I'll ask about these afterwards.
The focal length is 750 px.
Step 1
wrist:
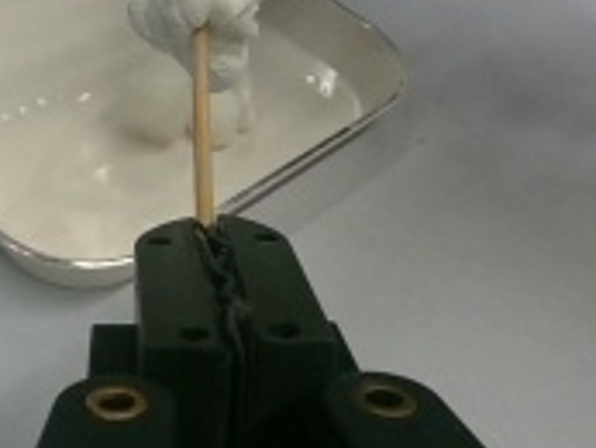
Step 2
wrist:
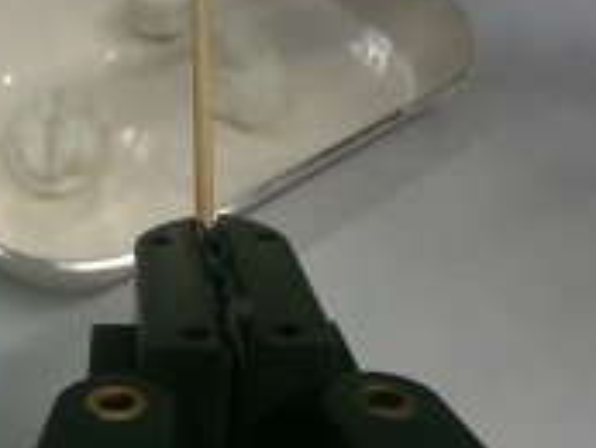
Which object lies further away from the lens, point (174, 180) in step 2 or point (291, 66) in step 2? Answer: That's point (291, 66) in step 2.
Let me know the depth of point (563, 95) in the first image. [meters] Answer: I'd say 0.298 m.
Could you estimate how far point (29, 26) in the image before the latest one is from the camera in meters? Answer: About 0.247 m from the camera.
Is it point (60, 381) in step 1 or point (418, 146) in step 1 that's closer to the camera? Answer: Point (60, 381) in step 1 is closest.
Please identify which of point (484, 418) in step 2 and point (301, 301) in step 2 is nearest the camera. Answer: Point (301, 301) in step 2 is nearer.
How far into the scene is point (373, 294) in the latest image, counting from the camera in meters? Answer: About 0.174 m.
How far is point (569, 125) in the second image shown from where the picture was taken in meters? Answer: 0.231 m from the camera.
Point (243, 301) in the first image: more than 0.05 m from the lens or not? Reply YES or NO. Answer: YES
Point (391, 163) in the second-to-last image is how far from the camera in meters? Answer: Its depth is about 0.249 m.
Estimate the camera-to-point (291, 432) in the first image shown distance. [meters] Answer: Looks like 0.078 m.
